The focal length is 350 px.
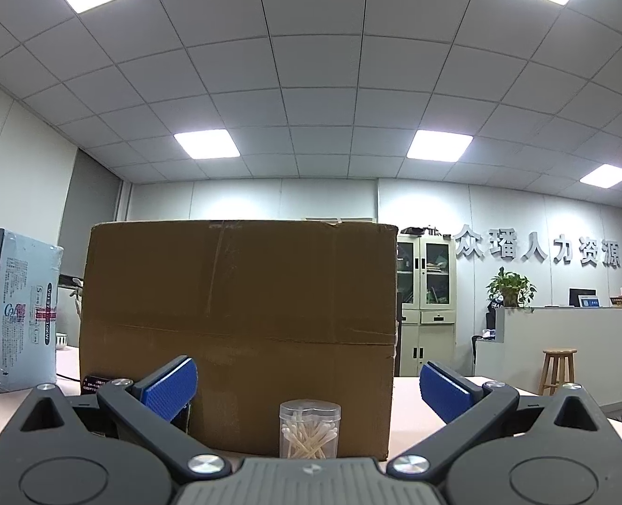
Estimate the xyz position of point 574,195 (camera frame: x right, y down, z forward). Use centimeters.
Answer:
(376.9, -90.1, 394.6)

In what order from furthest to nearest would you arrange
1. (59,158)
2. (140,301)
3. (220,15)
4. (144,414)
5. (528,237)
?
(528,237)
(59,158)
(220,15)
(140,301)
(144,414)

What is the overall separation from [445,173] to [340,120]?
1.685 metres

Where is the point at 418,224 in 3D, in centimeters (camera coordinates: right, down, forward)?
(131.1, -35.1, 416.8)

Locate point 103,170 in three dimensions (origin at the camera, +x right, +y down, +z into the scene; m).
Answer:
(-2.690, -1.117, 3.921)

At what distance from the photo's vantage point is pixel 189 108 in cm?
285.3

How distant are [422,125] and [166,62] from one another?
2.285 m

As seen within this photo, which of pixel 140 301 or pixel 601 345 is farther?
pixel 601 345

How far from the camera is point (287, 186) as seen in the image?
14.646 feet

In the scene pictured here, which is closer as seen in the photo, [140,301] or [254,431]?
[254,431]

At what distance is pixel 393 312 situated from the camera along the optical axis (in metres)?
0.377

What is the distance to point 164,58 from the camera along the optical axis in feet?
7.034

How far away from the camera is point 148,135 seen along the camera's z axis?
10.699 feet

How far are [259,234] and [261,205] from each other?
13.447 feet

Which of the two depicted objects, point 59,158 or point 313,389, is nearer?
point 313,389

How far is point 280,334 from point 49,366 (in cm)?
51.4

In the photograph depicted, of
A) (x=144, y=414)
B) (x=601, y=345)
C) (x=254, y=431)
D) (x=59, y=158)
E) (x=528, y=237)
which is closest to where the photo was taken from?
(x=144, y=414)

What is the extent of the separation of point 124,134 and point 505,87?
3618 mm

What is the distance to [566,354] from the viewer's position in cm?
200.5

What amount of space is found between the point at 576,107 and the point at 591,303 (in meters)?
1.769

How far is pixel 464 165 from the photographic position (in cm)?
370.3

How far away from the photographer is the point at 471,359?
3.611 meters

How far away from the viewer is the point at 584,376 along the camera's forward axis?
84.92 inches
